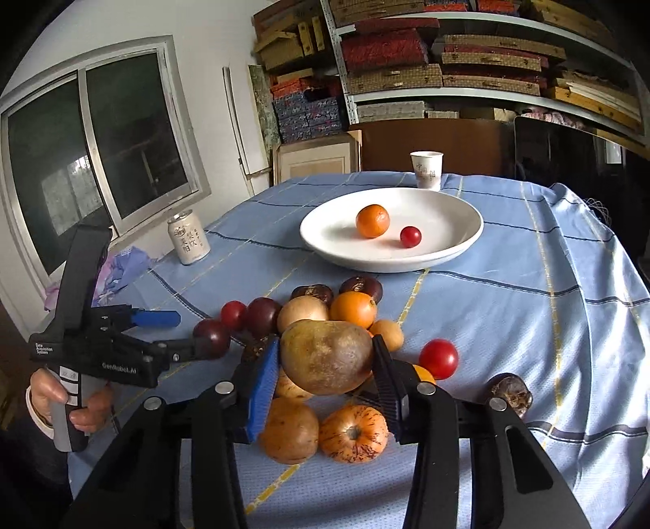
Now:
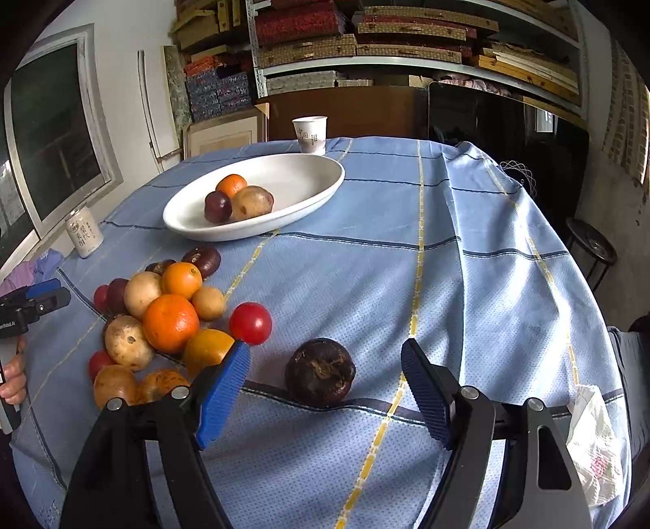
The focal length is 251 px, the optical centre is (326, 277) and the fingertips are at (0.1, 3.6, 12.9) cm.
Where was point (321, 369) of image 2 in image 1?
[511, 399]
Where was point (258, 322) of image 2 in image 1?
[450, 358]
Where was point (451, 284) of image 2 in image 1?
[580, 328]
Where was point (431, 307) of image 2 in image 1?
[569, 347]
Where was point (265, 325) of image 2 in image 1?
[455, 360]
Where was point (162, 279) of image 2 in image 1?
[332, 307]
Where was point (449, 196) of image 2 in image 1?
[564, 245]
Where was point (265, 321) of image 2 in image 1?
[454, 357]
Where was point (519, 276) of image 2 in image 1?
[620, 321]
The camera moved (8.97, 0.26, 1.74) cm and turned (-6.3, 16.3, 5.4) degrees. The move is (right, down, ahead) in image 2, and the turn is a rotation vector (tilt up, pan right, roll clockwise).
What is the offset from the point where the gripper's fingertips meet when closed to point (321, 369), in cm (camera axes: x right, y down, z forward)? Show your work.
Same point in image 1: (511, 399)
Lens distortion: too large to triangulate
Estimated depth ≈ 13.1 cm
Right of the camera ≈ -0.3 cm
Down from the camera ≈ 5.0 cm
Offset = (right, down, depth) − fingertips = (-0.3, 5.0, 13.1) − (0.1, 3.6, 12.9) = (-0.4, 1.4, 0.2) cm
Between the fingers? maybe
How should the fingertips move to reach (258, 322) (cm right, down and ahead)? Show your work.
Same point in image 1: (450, 358)
Lens distortion: too large to triangulate
Estimated depth ≈ 15.9 cm
Right of the camera ≈ -4.5 cm
Down from the camera ≈ 2.9 cm
Offset = (right, down, depth) − fingertips = (-4.5, 2.9, 15.9) − (0.1, 3.6, 12.9) = (-4.6, -0.7, 3.0) cm
Between the fingers? no
